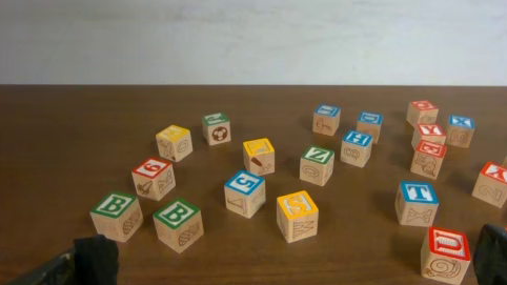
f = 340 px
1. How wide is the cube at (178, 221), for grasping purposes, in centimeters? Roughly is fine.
4 cm
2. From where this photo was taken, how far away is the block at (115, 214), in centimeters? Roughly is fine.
30 cm
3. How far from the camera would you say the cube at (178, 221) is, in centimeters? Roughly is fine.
29 cm
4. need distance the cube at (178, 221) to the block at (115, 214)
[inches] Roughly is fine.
2 in
